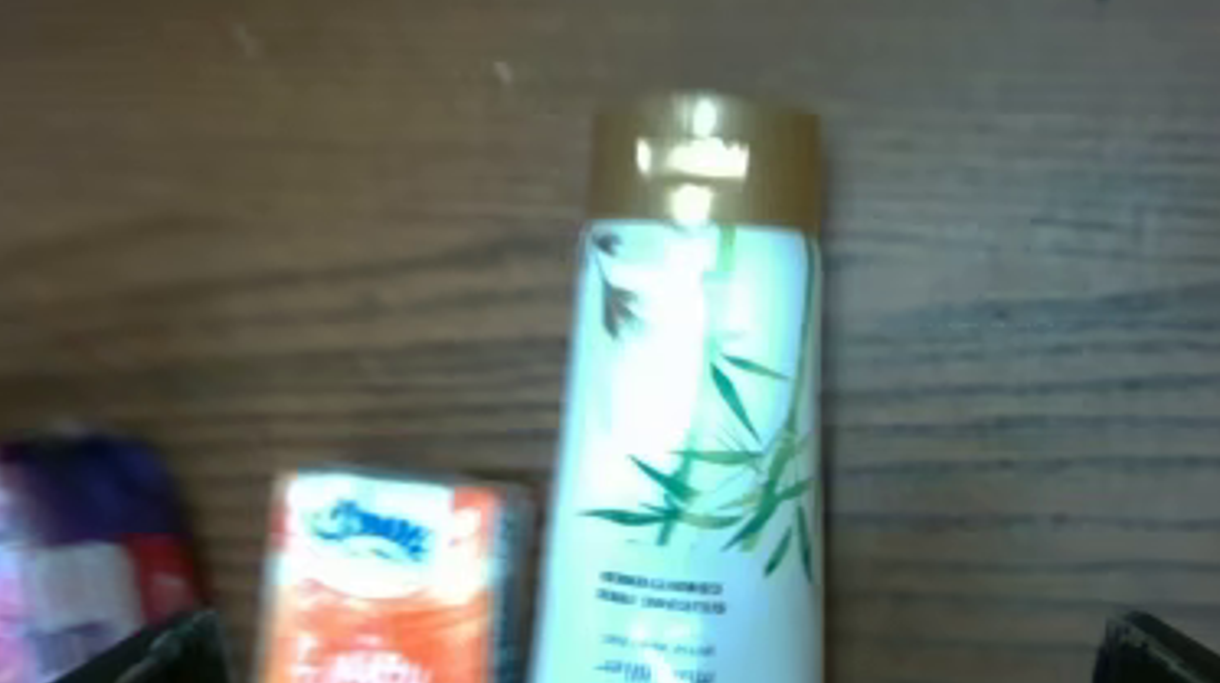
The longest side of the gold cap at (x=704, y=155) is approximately 4.7 cm.
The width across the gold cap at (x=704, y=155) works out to 2.6 cm.
